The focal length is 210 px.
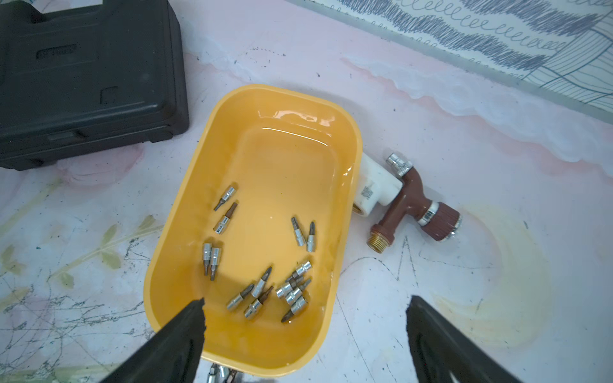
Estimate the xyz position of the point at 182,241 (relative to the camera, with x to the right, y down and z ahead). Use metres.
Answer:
(-0.123, 0.052, 0.219)

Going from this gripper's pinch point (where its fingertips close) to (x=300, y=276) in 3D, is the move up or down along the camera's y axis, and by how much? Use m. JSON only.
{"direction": "down", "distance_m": 0.043}

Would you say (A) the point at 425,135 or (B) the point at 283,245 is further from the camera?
(A) the point at 425,135

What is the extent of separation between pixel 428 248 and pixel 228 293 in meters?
0.24

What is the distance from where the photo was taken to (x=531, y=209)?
0.901ft

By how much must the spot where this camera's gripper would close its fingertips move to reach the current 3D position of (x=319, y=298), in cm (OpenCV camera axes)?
(1.6, 5.8, 12.8)

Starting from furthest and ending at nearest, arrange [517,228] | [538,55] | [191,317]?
[538,55] > [517,228] > [191,317]

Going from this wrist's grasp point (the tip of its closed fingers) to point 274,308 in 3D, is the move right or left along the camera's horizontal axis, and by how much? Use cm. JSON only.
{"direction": "left", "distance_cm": 3.3}

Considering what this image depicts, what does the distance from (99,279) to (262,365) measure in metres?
0.22

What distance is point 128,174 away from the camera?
0.910 ft

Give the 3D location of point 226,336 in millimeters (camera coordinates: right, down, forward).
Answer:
(-73, 133, 204)

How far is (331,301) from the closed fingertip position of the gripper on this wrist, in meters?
0.10

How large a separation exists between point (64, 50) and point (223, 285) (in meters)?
0.31

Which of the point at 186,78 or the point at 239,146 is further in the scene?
the point at 186,78

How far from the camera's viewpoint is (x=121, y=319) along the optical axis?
0.23m

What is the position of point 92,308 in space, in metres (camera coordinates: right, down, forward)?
(-0.234, 0.126, 0.238)

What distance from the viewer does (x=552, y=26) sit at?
277 mm

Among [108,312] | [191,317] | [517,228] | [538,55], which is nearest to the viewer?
[191,317]

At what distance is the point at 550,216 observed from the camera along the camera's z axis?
273mm

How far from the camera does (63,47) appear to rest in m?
0.25

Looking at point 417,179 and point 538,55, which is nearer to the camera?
point 417,179

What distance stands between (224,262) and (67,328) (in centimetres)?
17.7

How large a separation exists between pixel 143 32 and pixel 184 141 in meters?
0.12

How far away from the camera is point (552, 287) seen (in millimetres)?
251

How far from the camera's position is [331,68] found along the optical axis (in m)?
0.33

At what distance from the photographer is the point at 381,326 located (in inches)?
9.36

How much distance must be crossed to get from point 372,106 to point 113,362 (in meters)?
0.42
